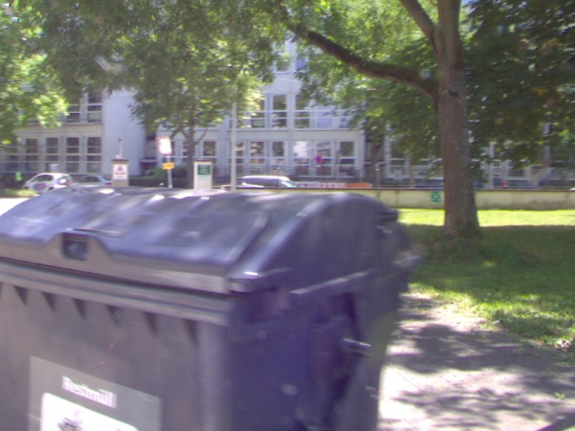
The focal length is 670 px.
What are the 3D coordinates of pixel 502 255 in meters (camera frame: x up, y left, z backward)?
(-0.55, -3.16, -10.74)

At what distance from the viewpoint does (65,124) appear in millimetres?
49549

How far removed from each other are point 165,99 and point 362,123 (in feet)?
131

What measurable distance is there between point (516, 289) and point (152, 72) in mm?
11503

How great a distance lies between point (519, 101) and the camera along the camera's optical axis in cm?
1477

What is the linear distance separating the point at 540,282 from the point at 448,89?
13.0ft

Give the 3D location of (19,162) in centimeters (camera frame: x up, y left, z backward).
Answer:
(399, 2137, -5038)

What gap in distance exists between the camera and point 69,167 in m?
50.2

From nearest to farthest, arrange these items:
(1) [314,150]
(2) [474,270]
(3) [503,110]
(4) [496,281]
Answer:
(4) [496,281], (2) [474,270], (3) [503,110], (1) [314,150]

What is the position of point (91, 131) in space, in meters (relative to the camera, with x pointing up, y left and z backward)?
(6.21, 15.06, -49.15)

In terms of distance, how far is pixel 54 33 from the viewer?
1046 cm

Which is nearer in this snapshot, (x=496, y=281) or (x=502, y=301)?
(x=502, y=301)

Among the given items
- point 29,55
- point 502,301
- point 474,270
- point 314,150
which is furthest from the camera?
point 314,150

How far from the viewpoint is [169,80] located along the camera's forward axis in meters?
17.2

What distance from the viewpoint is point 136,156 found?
55.1 metres

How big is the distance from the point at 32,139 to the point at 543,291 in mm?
47376

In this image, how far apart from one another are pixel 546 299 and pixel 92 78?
779cm

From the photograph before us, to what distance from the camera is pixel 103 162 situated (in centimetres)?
4909

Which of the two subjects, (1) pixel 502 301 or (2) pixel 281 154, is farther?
(2) pixel 281 154

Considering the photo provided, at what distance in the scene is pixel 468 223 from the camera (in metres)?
11.4

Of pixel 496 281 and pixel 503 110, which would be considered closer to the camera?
pixel 496 281

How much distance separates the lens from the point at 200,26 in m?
9.78

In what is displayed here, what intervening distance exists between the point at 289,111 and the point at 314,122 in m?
2.25
